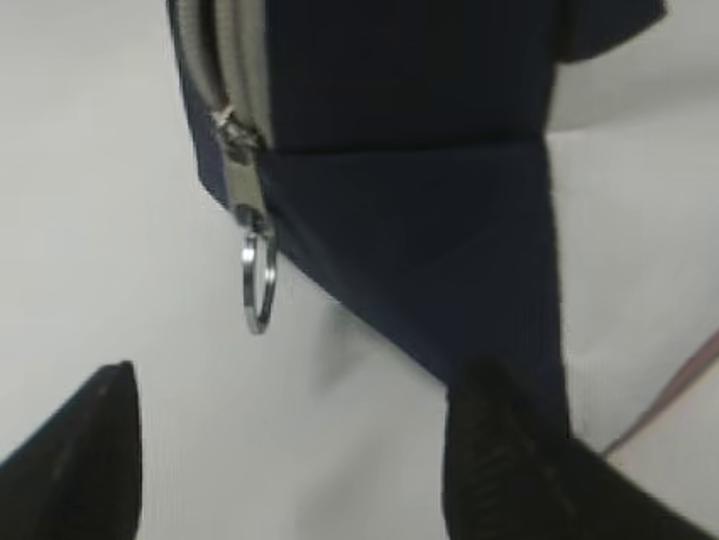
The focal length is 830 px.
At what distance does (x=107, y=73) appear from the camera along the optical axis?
1.057 feet

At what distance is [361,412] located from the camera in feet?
0.737

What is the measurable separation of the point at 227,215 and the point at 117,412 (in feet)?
0.568

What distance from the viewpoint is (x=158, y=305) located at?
25.1 cm

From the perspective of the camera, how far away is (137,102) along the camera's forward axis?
12.23 inches

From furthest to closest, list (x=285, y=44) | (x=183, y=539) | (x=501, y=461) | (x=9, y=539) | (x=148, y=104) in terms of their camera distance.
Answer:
(x=148, y=104)
(x=183, y=539)
(x=285, y=44)
(x=501, y=461)
(x=9, y=539)

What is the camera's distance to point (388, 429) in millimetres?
221

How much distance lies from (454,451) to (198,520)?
0.114 meters

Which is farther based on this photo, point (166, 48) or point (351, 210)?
point (166, 48)

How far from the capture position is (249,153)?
0.498ft

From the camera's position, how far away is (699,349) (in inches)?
9.03

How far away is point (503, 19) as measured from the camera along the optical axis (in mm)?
131

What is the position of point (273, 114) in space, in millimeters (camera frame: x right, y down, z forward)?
(-15, -27, 142)

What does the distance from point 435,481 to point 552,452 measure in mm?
123

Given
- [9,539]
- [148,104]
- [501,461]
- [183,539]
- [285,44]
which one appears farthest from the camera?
[148,104]

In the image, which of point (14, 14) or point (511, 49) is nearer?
point (511, 49)

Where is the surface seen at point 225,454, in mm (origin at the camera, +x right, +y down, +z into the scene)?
(-35, 49, 219)

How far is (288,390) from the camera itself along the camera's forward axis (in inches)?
9.06

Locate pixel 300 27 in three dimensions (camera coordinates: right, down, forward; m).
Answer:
(-0.009, -0.038, 0.129)

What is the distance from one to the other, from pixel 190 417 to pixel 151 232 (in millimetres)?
71

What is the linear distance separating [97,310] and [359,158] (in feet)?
0.445

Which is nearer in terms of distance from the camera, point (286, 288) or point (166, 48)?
point (286, 288)

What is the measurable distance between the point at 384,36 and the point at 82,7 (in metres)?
0.266
